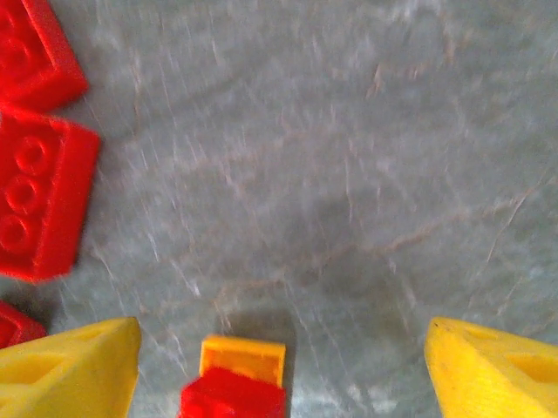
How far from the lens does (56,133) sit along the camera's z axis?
13.5cm

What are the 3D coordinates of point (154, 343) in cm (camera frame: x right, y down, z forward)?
(-5.5, 6.0, 14.7)

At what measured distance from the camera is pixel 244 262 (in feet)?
0.473

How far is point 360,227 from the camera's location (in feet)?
0.458

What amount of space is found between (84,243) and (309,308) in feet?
0.343

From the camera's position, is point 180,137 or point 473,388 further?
point 180,137

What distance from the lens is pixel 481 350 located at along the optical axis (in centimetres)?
7.1

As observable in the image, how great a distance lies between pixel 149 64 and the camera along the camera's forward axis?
0.154 metres

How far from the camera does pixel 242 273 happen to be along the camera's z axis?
5.67 inches

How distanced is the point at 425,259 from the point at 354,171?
0.148ft

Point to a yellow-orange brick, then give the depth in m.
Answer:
[244, 355], 0.129 m

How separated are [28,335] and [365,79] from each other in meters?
0.175

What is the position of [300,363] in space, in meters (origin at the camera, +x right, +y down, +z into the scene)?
(0.007, 0.065, 0.139)

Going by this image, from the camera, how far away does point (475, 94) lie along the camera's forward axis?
13.8cm

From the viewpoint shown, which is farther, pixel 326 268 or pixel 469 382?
pixel 326 268

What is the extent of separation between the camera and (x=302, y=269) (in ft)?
0.464
